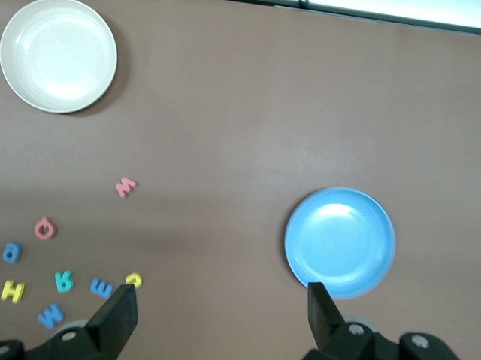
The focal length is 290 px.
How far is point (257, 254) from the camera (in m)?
0.541
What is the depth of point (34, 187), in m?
0.529
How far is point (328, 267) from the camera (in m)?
0.539
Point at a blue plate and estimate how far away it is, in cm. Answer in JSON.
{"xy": [340, 244], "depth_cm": 54.1}
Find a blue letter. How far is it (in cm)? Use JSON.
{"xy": [52, 315], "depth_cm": 52.9}
